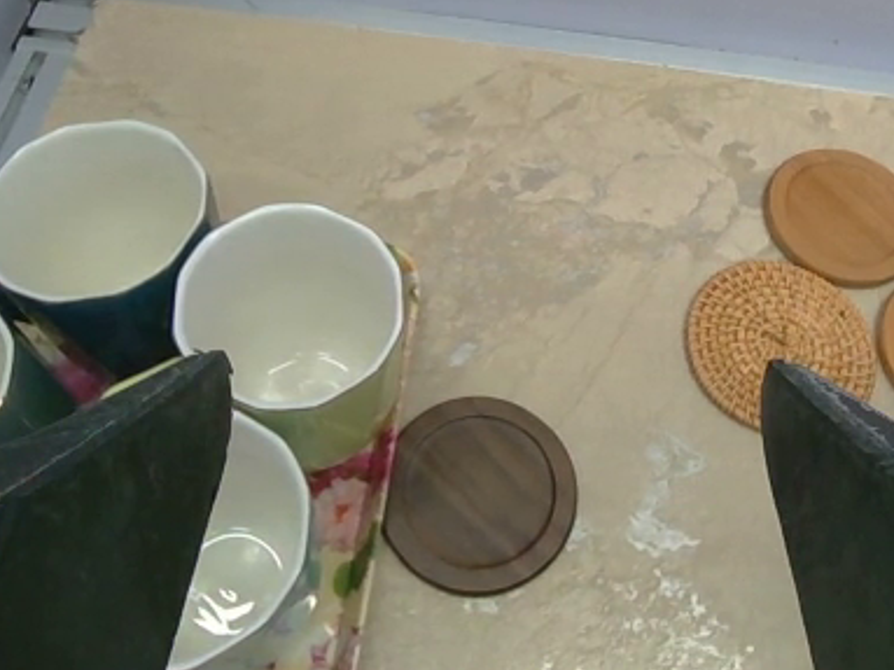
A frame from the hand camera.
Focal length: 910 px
(1) If this photo were cropped to just its right half, would most of the dark blue cup seen at [87, 225] survive the crop?
Solution: no
(2) For someone behind the camera facing the same way, is the dark blue cup seen at [87, 225] on their right-hand side?
Solution: no
